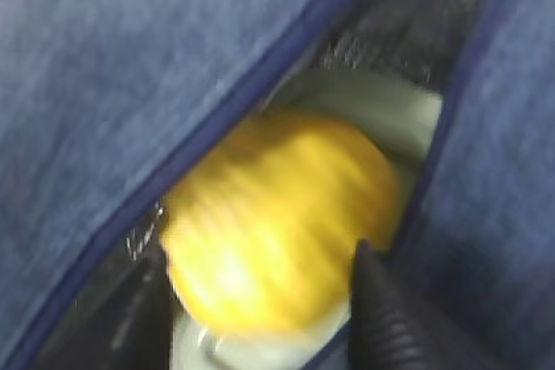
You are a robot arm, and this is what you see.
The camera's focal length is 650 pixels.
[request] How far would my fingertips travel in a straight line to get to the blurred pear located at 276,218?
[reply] approximately 0.6in
